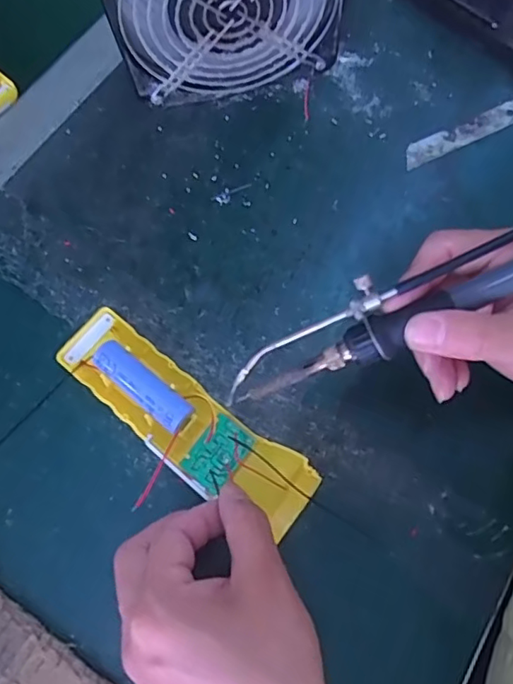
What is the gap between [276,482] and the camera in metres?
0.294

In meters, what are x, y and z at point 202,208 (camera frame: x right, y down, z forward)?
(-0.037, -0.092, 0.368)

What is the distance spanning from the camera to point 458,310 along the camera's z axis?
0.801ft

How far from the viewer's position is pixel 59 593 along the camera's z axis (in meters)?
0.310

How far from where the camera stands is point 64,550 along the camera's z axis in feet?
1.039

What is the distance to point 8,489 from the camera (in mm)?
326

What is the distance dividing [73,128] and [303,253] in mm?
194

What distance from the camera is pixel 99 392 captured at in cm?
32.0

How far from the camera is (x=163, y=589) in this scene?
0.774 ft

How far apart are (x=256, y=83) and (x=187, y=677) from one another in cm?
35.0

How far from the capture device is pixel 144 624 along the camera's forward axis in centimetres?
22.9

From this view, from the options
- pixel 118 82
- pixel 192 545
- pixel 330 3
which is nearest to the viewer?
pixel 192 545

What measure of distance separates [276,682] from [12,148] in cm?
36.0

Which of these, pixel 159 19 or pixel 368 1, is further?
pixel 368 1

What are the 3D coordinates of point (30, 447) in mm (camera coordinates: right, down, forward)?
(-131, 59, 332)

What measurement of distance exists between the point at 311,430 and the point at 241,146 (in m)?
0.202

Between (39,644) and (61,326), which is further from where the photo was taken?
(61,326)

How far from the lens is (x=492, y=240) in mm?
245

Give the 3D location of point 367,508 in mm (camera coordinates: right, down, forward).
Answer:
(61, 90, 316)

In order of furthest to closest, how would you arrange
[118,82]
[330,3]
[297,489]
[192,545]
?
1. [118,82]
2. [330,3]
3. [297,489]
4. [192,545]

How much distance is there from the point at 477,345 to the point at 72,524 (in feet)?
0.771

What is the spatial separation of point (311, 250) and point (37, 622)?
0.256 meters
